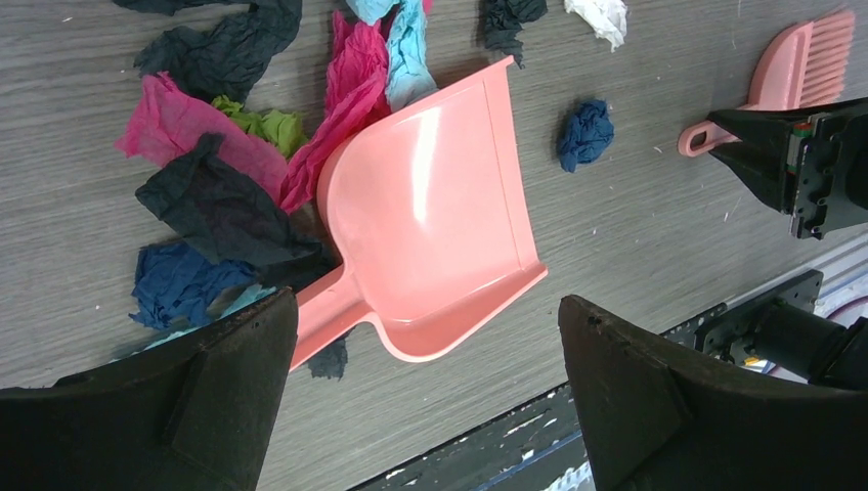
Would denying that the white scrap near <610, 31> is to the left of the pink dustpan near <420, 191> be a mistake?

no

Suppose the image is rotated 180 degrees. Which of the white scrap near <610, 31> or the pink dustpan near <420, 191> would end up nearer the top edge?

the pink dustpan

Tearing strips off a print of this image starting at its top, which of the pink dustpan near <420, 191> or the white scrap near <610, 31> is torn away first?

the white scrap

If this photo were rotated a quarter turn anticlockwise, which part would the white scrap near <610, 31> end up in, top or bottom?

top

